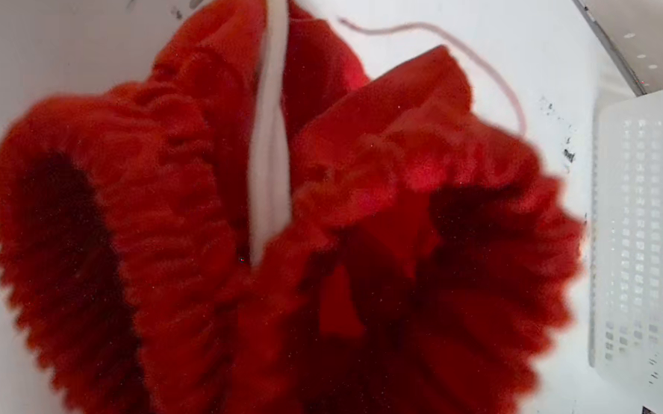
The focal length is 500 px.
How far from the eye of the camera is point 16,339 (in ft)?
0.636

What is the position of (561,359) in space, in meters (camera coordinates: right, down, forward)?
(0.222, 0.138, 0.576)

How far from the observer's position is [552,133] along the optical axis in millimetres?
531

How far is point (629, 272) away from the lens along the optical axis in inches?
22.71

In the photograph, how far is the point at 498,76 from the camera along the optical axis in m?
0.454

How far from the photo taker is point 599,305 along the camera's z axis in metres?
0.612

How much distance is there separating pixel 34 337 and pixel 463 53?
1.285 ft

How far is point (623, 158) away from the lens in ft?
1.892

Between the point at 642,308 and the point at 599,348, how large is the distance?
0.238 ft

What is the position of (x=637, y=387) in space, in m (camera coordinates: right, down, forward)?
(0.292, 0.160, 0.582)

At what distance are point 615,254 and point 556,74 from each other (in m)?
0.189

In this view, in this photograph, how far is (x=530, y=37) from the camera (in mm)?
491

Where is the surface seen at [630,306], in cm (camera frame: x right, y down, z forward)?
(28.9, 8.6, 57.8)

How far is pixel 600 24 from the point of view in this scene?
65.1 cm

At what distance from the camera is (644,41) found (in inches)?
26.46
